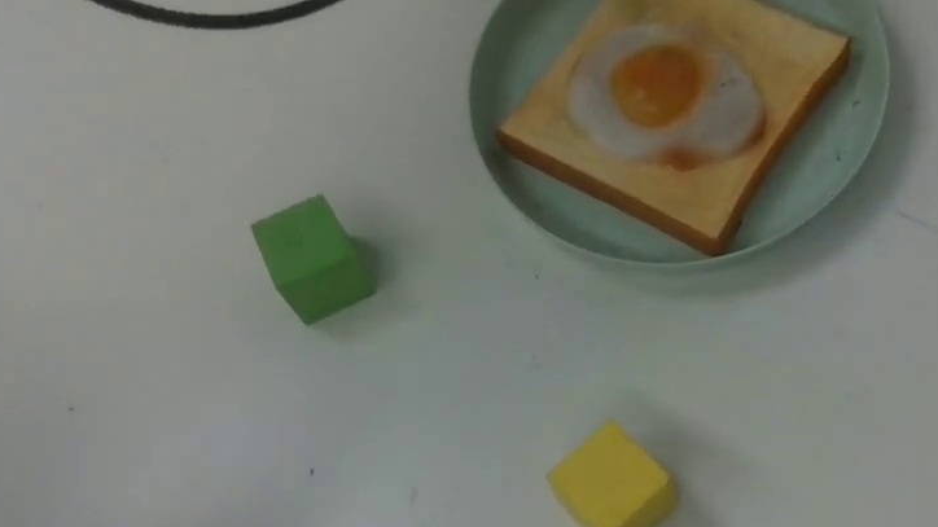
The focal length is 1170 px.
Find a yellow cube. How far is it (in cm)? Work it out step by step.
Location: (616, 490)
Edge pixels: (578, 522), (648, 455)
Size in the image = √((648 − 578)² + (522 − 455)²) = 97 px
Physical size ≈ 3.7 cm
Depth = focal length × physical size ÷ size in the image = 1170 × 3.7 ÷ 97 = 44.6 cm
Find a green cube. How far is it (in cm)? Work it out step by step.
Location: (316, 269)
Edge pixels: (288, 209), (338, 310)
Size in the image = √((338 − 288)² + (310 − 209)²) = 113 px
Physical size ≈ 4.7 cm
Depth = focal length × physical size ÷ size in the image = 1170 × 4.7 ÷ 113 = 48.7 cm
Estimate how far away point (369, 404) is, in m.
0.51
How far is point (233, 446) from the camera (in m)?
0.51
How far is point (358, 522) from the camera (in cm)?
48.9
